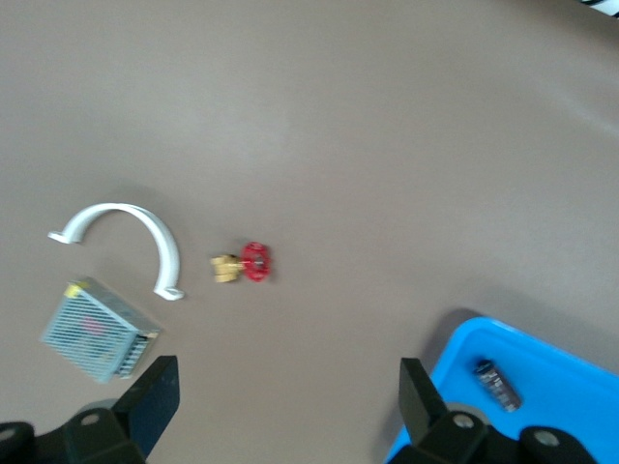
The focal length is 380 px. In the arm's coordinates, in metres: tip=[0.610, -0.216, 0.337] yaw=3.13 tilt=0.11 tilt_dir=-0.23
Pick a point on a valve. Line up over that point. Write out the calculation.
Valve: pixel (248, 263)
Spot straight below the gripper: (331, 266)
Gap right in the picture ≈ -0.102 m
Gap up in the picture ≈ 0.010 m
Picture right, in the arm's axes = (cos(yaw), sin(yaw)) = (cos(3.13), sin(3.13)) = (-1.000, 0.012)
Picture up, in the arm's axes = (-sin(yaw), cos(yaw)) = (-0.012, -1.000)
Move = gap right · picture right + gap up · picture up = -0.102 · (-1.000, 0.012) + 0.010 · (-0.012, -1.000) = (0.102, -0.011) m
Target = tip + move = (0.610, -0.216) + (0.102, -0.011) = (0.712, -0.227) m
Length of the move = √(0.102² + (-0.011)²) = 0.103 m
Lined up before the move (within 0.02 m)? 0.103 ≥ 0.02, so no
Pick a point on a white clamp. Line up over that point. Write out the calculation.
White clamp: pixel (166, 250)
Spot straight below the gripper: (331, 266)
Gap right in the picture ≈ -0.220 m
Gap up in the picture ≈ 0.023 m
Picture right, in the arm's axes = (cos(yaw), sin(yaw)) = (cos(3.13), sin(3.13)) = (-1.000, 0.012)
Picture up, in the arm's axes = (-sin(yaw), cos(yaw)) = (-0.012, -1.000)
Move = gap right · picture right + gap up · picture up = -0.220 · (-1.000, 0.012) + 0.023 · (-0.012, -1.000) = (0.220, -0.026) m
Target = tip + move = (0.610, -0.216) + (0.220, -0.026) = (0.830, -0.242) m
Length of the move = √(0.220² + (-0.026)²) = 0.222 m
Lined up before the move (within 0.02 m)? 0.222 ≥ 0.02, so no
